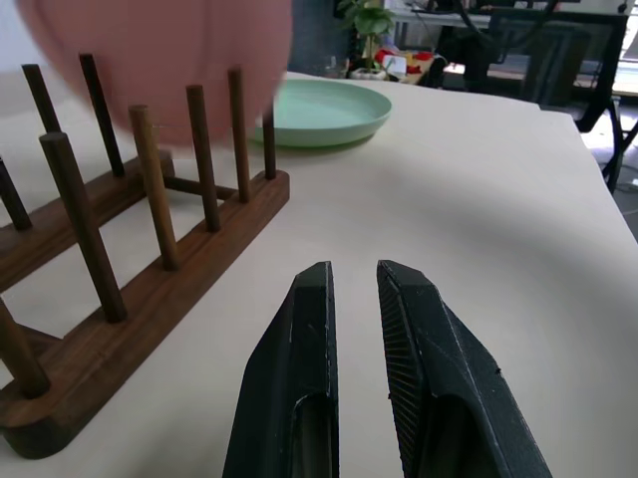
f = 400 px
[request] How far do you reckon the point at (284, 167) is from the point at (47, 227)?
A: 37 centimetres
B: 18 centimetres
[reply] B
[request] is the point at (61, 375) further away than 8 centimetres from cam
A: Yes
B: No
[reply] A
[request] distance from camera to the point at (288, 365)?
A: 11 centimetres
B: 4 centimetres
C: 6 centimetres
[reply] C
